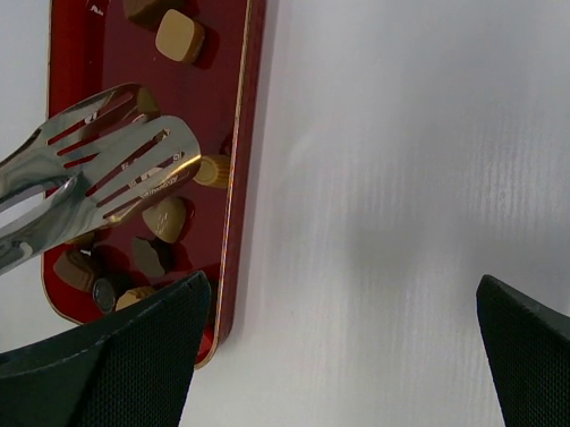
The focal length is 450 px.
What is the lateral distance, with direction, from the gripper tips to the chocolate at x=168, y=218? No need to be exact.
Left: 11 cm
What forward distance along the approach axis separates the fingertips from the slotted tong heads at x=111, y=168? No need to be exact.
7 cm
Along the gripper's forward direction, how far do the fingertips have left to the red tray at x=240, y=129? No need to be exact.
11 cm
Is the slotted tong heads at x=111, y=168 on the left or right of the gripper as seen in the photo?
Left
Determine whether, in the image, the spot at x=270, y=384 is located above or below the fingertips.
Below
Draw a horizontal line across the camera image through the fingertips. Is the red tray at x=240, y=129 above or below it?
Above
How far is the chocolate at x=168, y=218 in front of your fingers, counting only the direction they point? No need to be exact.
9 cm
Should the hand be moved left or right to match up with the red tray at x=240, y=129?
Left
